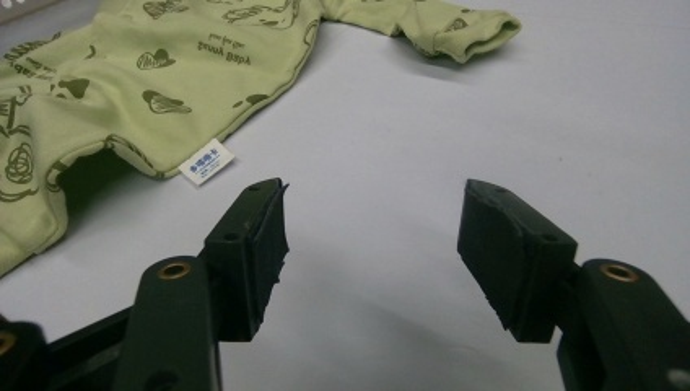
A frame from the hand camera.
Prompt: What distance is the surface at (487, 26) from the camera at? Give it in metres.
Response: It's about 0.23 m away.

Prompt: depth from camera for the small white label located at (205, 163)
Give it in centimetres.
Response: Around 19 cm.

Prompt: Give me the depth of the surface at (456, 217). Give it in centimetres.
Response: 16 cm.

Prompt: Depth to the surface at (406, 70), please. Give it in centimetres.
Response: Around 24 cm.

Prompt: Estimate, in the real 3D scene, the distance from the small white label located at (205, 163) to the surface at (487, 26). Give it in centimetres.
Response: I'd say 20 cm.

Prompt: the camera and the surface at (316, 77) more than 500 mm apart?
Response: no

